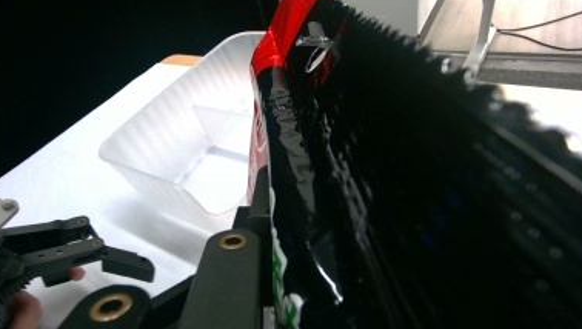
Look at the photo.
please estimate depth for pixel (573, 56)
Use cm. 137.4 cm
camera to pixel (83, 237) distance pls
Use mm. 249 mm
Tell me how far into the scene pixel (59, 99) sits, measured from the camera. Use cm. 105.3 cm
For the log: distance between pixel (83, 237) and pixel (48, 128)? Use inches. 39.4 in
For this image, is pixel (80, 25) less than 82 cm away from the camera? No
